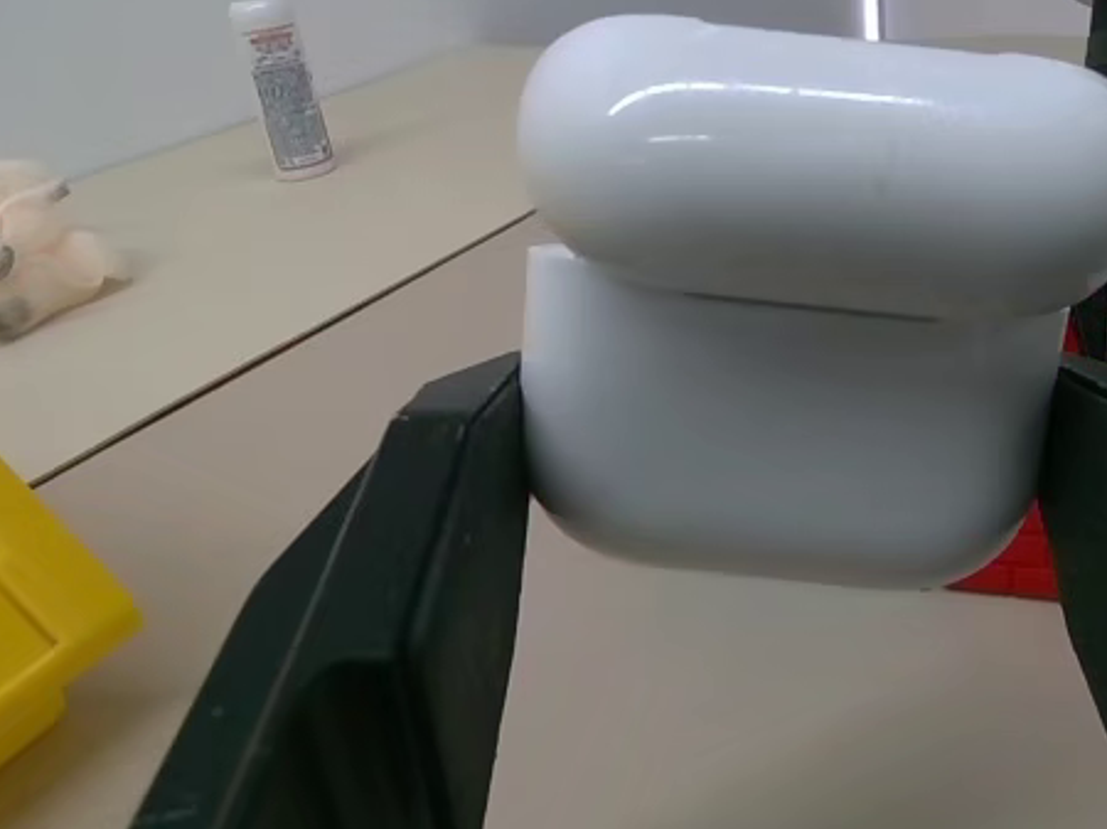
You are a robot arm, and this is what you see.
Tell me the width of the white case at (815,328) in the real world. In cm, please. Probably around 4.8 cm.
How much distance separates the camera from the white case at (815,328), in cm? I'd estimate 8.3 cm.
